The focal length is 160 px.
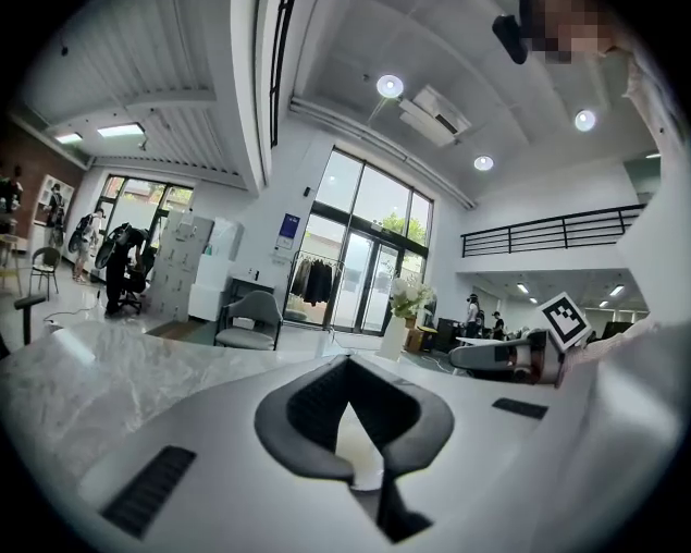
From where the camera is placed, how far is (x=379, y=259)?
4.000 metres

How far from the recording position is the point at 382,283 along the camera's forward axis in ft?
13.215

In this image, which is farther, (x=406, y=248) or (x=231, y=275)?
(x=406, y=248)

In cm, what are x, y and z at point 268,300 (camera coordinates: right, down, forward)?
(-72.5, 23.0, 145.8)

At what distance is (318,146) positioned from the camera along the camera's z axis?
3211 millimetres

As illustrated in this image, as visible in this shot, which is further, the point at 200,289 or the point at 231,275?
the point at 231,275

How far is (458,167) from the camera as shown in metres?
4.149

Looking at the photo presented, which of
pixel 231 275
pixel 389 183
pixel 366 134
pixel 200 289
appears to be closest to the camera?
pixel 200 289

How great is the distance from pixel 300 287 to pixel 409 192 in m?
4.078

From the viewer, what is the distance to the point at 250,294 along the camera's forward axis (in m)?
1.436

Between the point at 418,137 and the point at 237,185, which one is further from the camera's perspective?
the point at 418,137

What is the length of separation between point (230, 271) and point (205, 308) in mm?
702

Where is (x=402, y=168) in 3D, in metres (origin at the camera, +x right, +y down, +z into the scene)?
(1.532, -2.941, 3.882)

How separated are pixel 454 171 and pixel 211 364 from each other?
6.854 metres

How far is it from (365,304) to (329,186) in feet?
9.488

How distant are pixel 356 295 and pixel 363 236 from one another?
1416 millimetres

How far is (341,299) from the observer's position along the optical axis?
3.680m

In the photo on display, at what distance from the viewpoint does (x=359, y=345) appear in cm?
290.5

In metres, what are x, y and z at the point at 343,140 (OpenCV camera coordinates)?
(-0.052, -3.300, 3.353)

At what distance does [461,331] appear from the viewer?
3.660 meters

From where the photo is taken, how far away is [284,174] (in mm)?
2952

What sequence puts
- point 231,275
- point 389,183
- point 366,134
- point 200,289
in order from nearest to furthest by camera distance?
1. point 200,289
2. point 231,275
3. point 366,134
4. point 389,183

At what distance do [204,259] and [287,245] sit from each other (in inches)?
57.13
